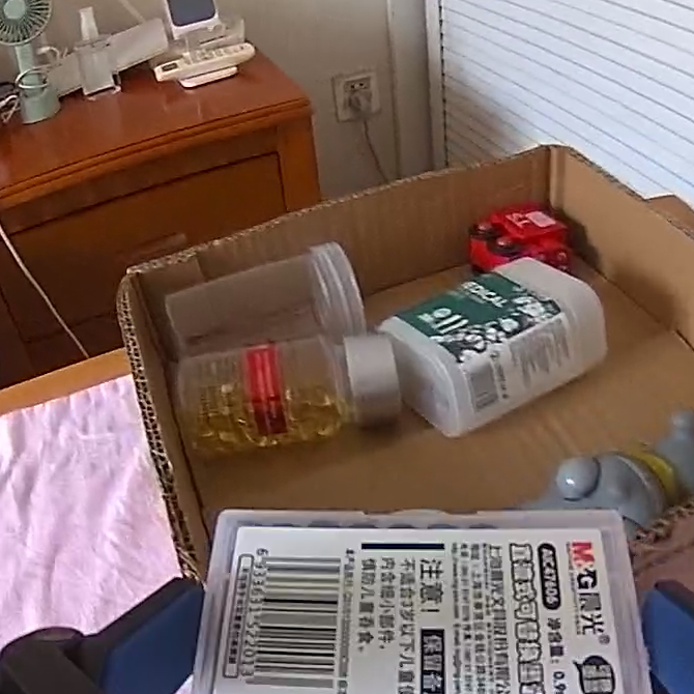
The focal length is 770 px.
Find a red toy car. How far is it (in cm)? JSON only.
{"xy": [522, 237], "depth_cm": 40.8}
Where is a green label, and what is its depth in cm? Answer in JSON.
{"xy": [466, 316], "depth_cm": 33.2}
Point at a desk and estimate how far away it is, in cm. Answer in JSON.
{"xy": [23, 479], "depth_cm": 35.6}
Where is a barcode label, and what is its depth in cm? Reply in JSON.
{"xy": [427, 634], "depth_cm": 14.1}
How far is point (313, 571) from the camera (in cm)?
15.0
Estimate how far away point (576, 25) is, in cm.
89.0
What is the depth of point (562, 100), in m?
0.985
